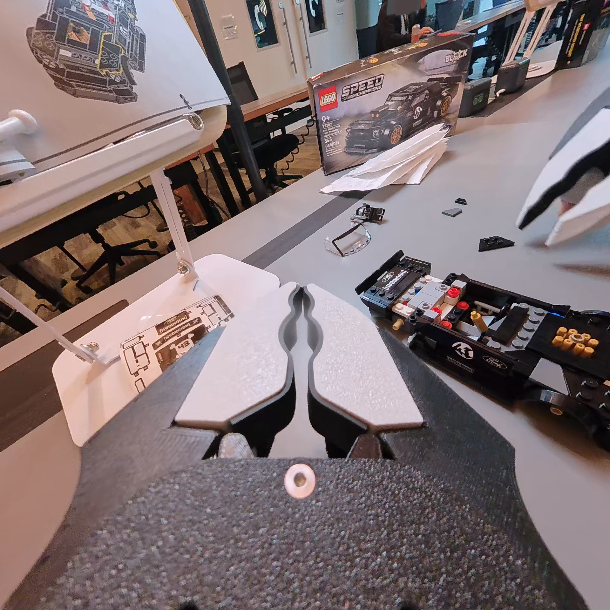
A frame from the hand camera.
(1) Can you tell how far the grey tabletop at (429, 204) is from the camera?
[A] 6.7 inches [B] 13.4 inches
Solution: B
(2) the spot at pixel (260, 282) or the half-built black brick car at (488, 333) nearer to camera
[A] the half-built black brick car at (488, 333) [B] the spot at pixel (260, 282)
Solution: A
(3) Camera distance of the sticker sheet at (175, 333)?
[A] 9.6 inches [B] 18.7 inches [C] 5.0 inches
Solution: A
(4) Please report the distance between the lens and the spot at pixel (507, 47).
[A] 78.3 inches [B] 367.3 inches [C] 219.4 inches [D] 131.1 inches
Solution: D
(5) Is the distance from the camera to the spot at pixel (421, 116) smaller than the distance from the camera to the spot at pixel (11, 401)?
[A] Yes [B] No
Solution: B
